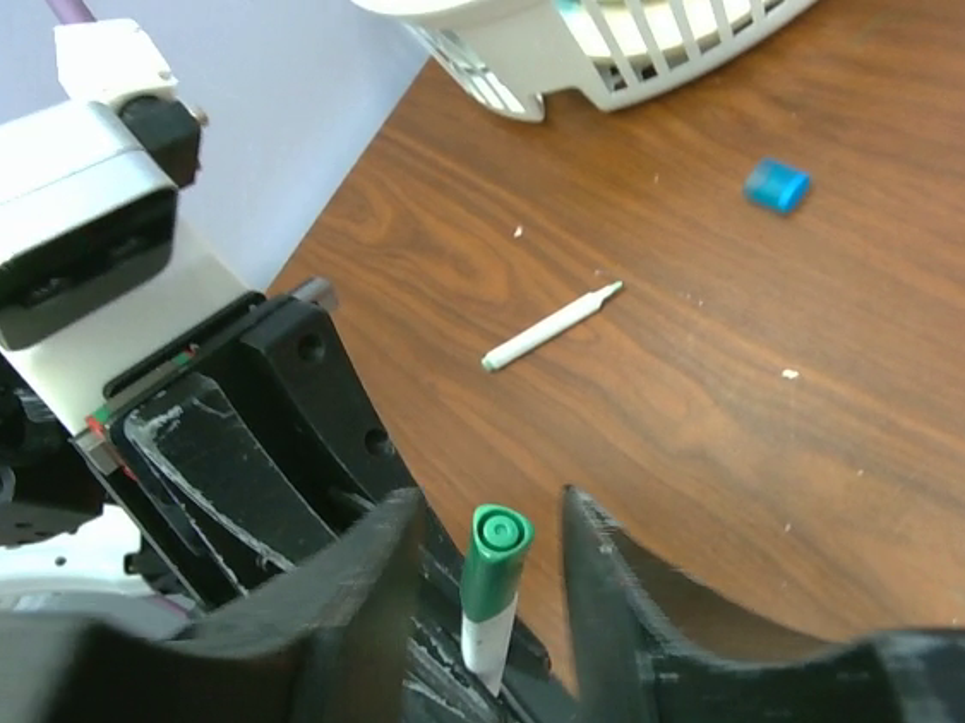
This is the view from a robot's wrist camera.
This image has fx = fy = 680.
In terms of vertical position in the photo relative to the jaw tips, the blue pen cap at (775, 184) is further up.
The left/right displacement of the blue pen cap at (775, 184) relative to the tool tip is 17.1 cm to the right.
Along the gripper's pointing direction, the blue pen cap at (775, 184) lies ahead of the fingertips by 28.7 cm.
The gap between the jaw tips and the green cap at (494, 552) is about 2.2 cm.
